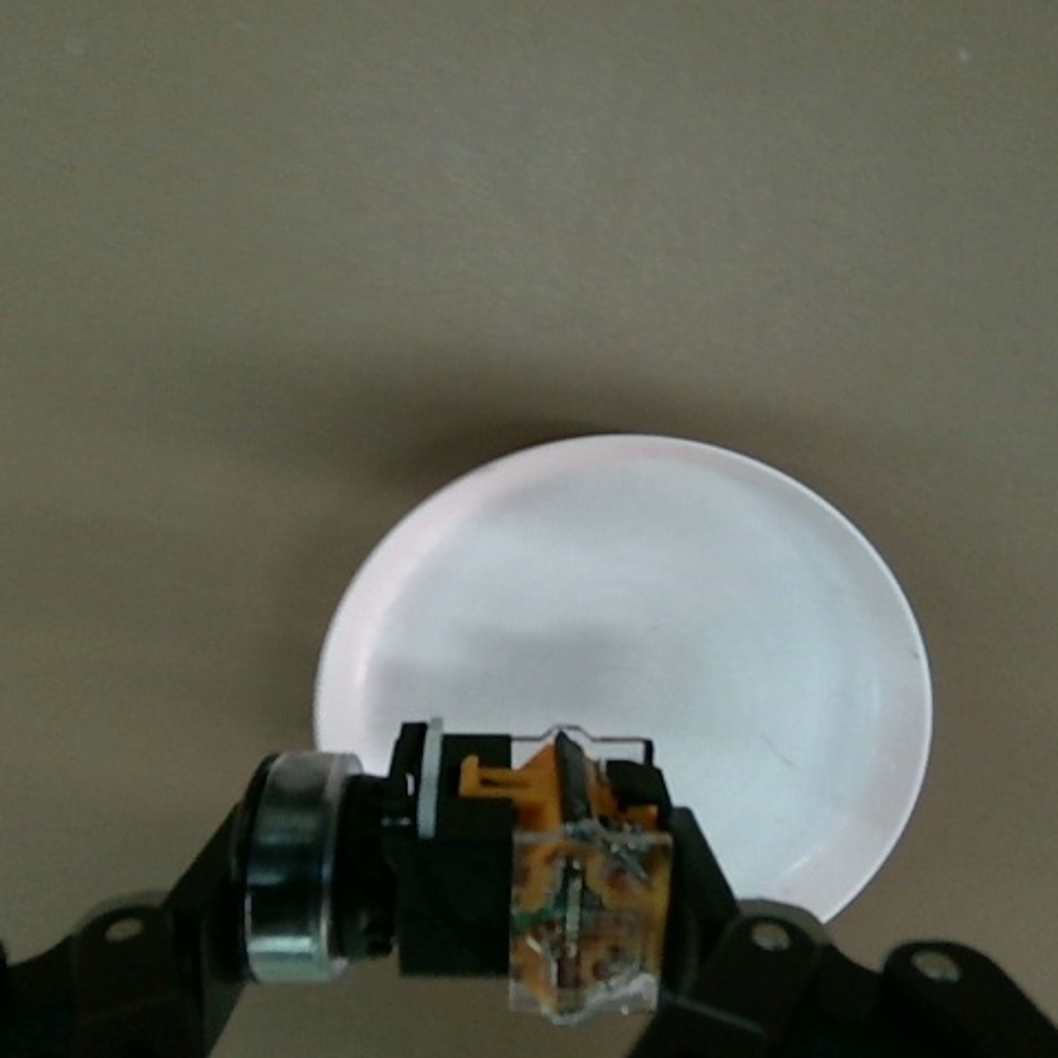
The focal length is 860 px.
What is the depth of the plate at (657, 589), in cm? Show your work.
Physical size ~ 17.2 cm
Opposite edges: (374, 551), (929, 739)
Apparent size = sqrt((929 - 374)**2 + (739 - 551)**2) = 586 px
Depth = focal length * physical size / apparent size = 860 * 17.2 / 586 = 25.2 cm
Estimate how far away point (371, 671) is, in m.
0.266
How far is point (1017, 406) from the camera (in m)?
0.245
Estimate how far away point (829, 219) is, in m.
0.235
